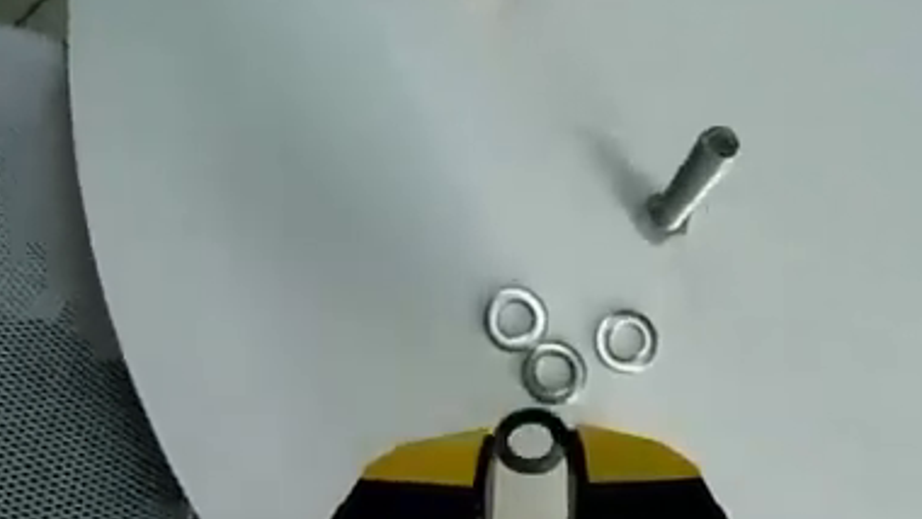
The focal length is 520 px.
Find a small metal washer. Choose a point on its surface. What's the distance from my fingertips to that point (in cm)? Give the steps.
Where the fingertips would meet: at (553, 413), depth ~ 12.8 cm
Small metal washer: at (627, 318), depth ~ 15.0 cm
Ahead = object depth - fingertip depth = 15.0 - 12.8 = 2.2 cm
Right of the fingertips ~ 2.4 cm
Down from the fingertips ~ -2.1 cm
Straight-line distance = sqrt(ahead**2 + right**2 + down**2) = sqrt(2.2**2 + 2.4**2 + (-2.1)**2) = 3.9 cm
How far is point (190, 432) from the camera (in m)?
0.144
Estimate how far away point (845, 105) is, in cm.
16.9
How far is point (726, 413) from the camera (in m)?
0.139
